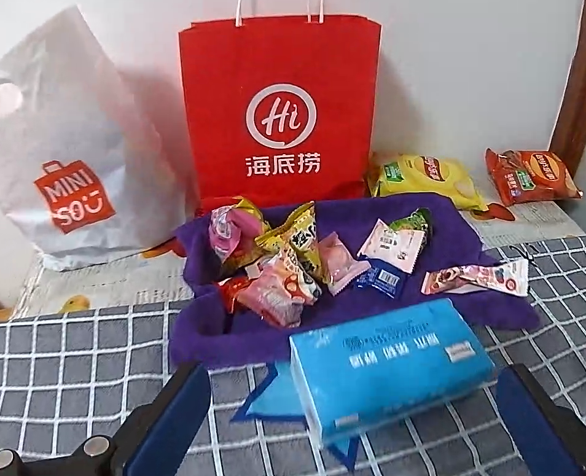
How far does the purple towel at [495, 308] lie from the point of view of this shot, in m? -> Roughly 0.356 meters from the viewpoint.
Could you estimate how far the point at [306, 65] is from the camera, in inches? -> Roughly 15.9 inches.
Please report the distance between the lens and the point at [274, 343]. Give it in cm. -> 33.3 centimeters.
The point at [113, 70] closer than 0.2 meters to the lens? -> no
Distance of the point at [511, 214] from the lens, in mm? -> Estimated at 548 millimeters.
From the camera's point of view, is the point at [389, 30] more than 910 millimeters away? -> no
